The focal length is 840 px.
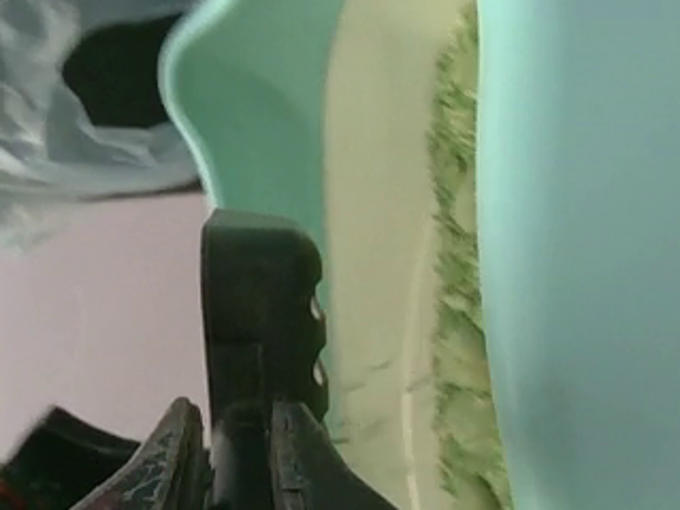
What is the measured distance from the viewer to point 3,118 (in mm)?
388

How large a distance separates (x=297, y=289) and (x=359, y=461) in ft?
0.907

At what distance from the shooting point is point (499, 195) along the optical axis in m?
0.152

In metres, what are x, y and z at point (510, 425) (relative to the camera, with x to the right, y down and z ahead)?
(0.030, 0.030, 0.150)

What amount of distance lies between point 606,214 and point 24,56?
1.019 ft

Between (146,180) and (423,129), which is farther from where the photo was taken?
(423,129)

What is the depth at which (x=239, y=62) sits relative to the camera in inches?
15.89

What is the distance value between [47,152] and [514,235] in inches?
11.87

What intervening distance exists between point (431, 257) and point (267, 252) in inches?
11.03

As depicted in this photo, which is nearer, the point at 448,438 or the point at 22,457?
the point at 22,457

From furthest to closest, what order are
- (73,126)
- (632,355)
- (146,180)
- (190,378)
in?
1. (190,378)
2. (146,180)
3. (73,126)
4. (632,355)

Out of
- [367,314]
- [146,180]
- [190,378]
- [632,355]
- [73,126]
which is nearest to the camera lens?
[632,355]

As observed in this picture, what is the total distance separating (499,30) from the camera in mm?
155

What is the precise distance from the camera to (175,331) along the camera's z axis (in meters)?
0.855

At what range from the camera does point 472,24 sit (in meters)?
0.408

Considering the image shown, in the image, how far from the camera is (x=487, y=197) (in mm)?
156

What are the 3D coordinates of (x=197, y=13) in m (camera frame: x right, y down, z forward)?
(-0.064, -0.107, 0.372)

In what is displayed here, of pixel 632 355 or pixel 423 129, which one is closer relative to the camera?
pixel 632 355

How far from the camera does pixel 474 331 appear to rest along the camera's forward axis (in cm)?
43.4

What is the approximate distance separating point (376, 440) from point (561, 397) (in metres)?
0.311

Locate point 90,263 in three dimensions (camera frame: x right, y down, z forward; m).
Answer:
(-0.254, 0.008, 0.834)

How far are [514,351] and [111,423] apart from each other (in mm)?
740

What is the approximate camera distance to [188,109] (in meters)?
0.391
